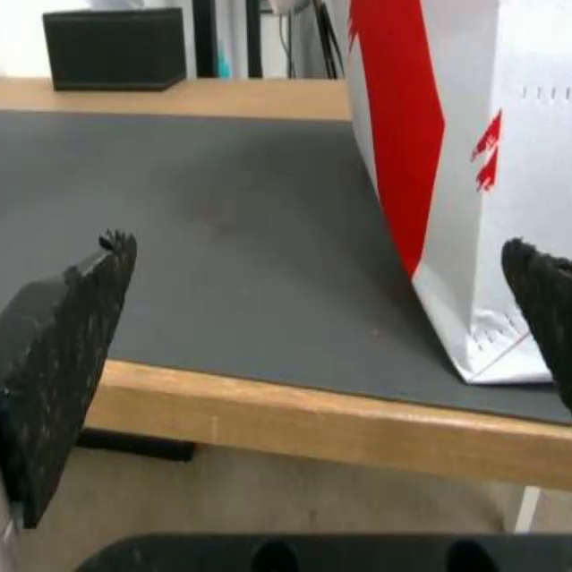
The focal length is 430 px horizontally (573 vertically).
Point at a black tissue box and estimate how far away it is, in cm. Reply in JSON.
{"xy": [101, 49], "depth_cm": 71.4}
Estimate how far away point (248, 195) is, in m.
0.38
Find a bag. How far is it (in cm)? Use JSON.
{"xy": [528, 64], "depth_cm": 16.5}
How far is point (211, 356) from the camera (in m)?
0.23
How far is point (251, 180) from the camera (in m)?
0.40
